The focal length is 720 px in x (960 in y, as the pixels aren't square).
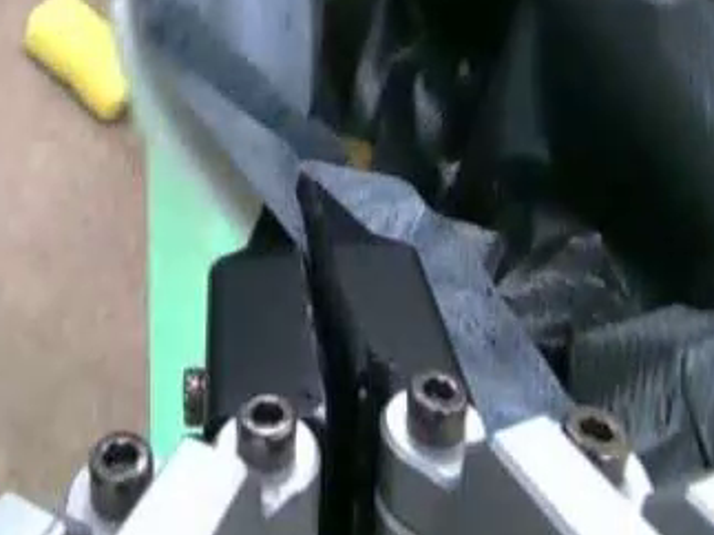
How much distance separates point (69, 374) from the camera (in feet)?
1.641

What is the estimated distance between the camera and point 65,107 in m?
0.621

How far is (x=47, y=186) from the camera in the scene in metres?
0.569

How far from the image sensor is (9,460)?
44.3 centimetres

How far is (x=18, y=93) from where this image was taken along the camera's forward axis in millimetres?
599

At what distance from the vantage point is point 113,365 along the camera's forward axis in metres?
0.525

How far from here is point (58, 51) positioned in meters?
0.614
